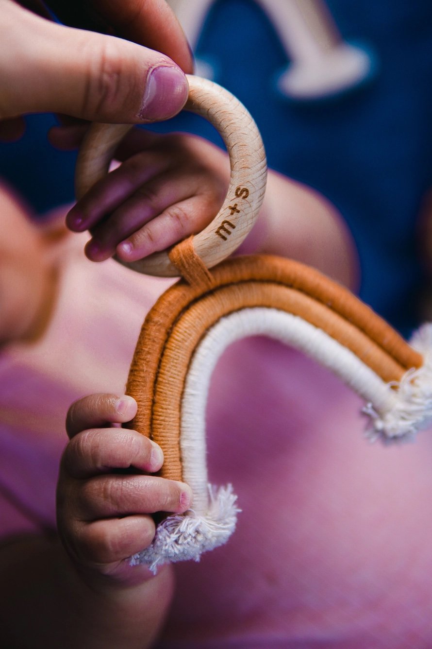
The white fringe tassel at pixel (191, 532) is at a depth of 179 millimeters.
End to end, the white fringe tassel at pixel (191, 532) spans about 33 millimeters.
